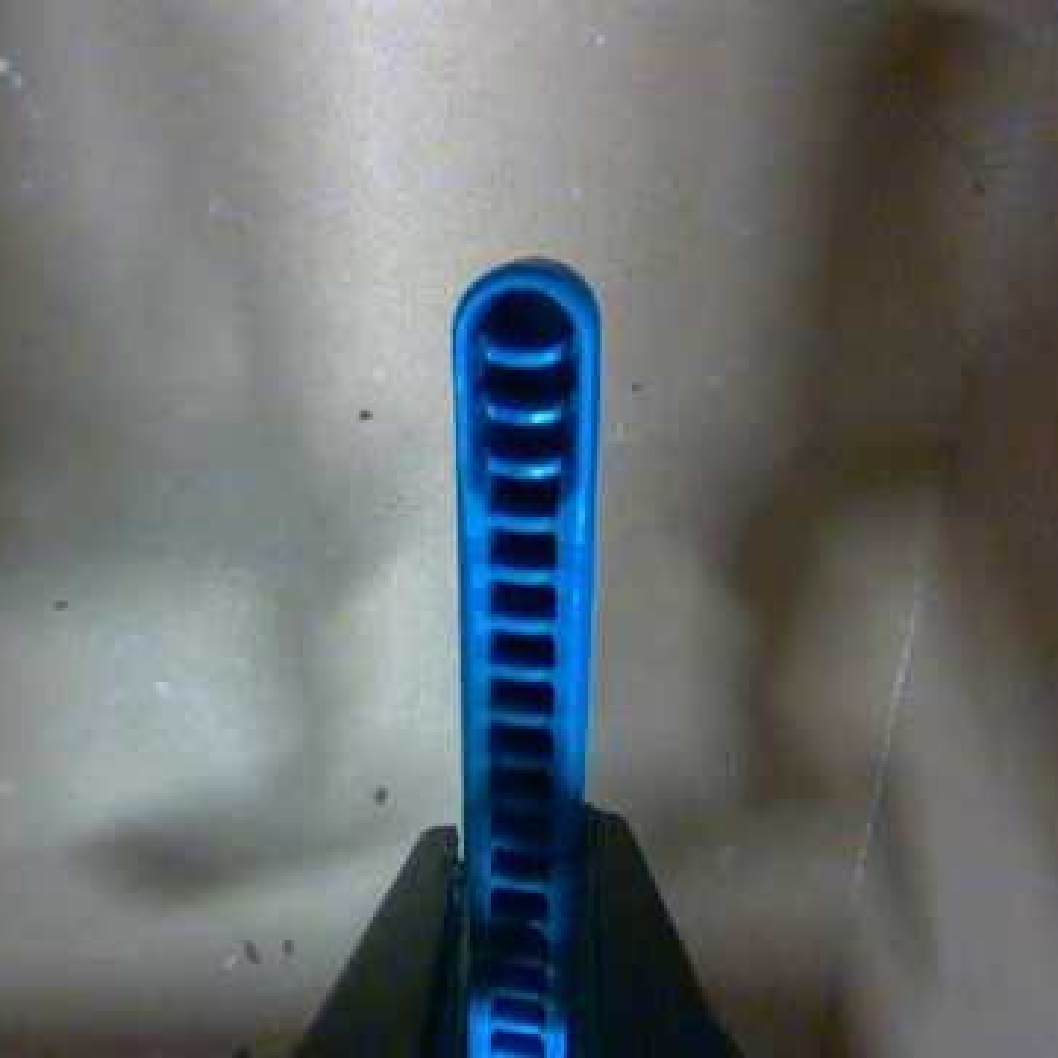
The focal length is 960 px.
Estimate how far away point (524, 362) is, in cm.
6.9
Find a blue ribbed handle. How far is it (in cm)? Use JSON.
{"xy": [527, 333], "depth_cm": 7.0}
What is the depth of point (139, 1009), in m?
0.14
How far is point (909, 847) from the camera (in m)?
0.13
